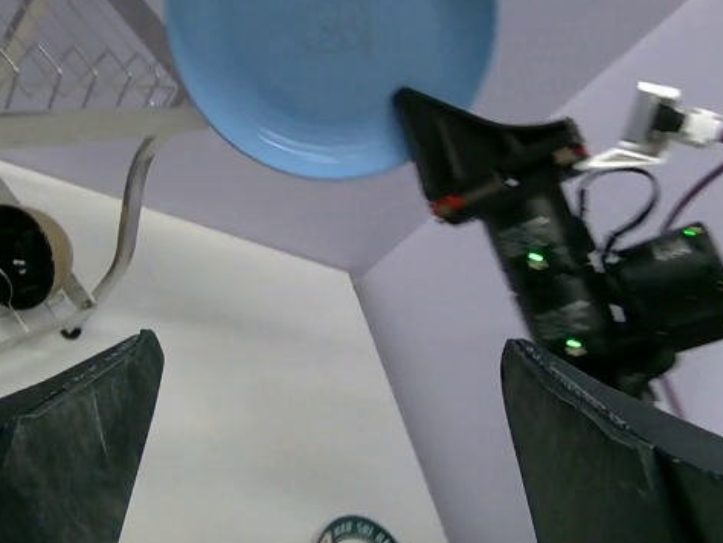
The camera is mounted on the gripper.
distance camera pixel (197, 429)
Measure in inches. 30.0
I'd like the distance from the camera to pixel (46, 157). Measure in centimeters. 82.3
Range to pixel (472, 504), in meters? 1.015
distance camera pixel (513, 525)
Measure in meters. 0.960
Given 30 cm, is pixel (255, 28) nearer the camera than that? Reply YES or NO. NO
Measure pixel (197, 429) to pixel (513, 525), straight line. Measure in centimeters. 53.9
